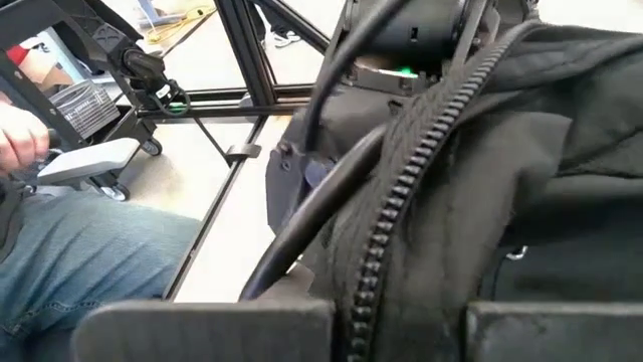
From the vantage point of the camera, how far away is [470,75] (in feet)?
0.26

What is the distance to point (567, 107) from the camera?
0.09 m

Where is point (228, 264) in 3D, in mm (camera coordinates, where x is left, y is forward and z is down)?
(110, 384, 98)

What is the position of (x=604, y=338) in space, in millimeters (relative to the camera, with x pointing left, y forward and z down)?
(-30, 35, 17)

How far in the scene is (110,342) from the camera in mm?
34

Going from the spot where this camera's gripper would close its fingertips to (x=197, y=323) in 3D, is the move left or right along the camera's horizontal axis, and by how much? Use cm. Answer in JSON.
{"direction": "left", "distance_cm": 2.4}

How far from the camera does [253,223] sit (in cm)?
41.7

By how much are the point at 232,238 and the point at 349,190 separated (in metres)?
0.35

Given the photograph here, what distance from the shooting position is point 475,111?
0.08 meters

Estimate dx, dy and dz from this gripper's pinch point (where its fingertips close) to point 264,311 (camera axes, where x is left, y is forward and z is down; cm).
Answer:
(1.7, -7.4, -0.5)

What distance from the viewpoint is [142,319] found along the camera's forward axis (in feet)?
0.11

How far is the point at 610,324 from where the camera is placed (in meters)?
0.03

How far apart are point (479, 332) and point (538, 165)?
0.05 meters

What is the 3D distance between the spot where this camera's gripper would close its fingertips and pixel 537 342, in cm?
7.5

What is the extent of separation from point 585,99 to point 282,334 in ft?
0.33

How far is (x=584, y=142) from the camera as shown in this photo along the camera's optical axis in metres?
0.09

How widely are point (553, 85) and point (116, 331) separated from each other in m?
0.11

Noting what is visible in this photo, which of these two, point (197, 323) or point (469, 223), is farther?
point (469, 223)

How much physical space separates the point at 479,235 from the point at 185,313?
0.188ft

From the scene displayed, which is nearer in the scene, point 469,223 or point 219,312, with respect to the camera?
point 219,312

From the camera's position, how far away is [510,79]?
0.273 ft

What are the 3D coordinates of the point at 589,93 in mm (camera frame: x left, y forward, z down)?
(-72, 87, -24)

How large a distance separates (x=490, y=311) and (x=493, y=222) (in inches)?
1.47

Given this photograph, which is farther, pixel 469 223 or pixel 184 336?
pixel 469 223
